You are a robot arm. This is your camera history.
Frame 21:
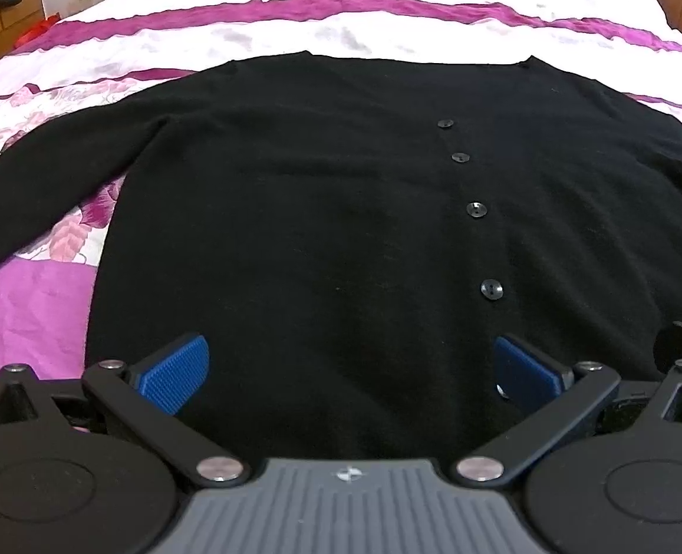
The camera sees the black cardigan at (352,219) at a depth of 24.6 cm.
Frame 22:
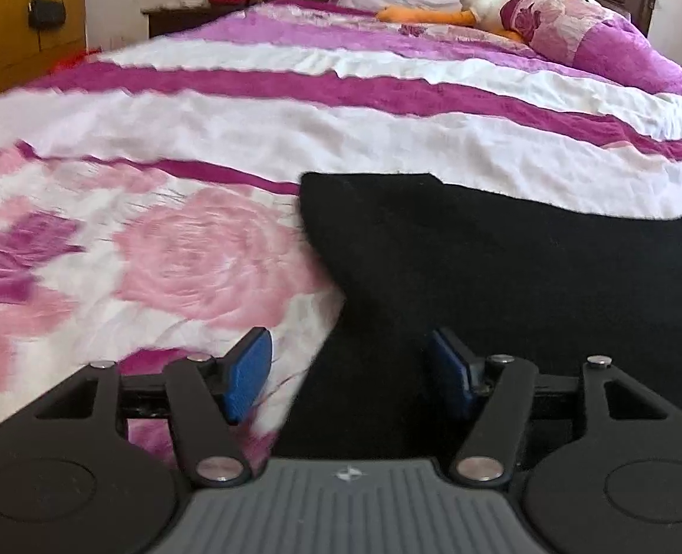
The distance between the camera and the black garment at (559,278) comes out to 21.9 cm.
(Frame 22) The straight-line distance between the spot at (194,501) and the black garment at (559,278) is 21.7 cm.
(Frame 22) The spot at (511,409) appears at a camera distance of 7.9 cm.
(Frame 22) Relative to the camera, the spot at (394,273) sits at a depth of 20.4 cm.
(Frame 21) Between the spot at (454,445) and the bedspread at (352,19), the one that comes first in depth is the spot at (454,445).
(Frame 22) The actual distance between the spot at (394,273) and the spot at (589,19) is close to 107.8 cm.
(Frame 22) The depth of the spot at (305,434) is 13.6 cm.
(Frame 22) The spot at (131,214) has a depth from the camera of 24.4 cm.
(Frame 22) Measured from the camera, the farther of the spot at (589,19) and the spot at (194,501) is the spot at (589,19).
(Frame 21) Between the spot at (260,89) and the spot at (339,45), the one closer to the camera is the spot at (260,89).
